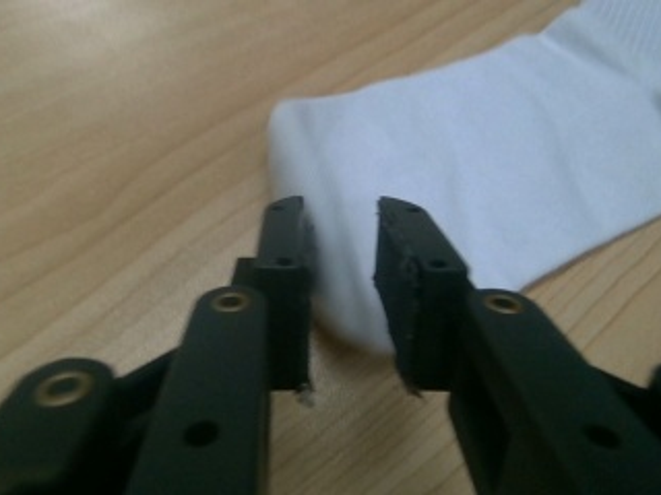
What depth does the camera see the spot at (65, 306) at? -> About 11.5 cm
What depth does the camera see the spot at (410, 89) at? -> About 15.6 cm
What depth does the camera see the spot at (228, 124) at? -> About 14.5 cm
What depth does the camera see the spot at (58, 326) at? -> About 11.2 cm
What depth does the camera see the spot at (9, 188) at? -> About 12.7 cm
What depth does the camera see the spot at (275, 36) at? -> About 16.5 cm
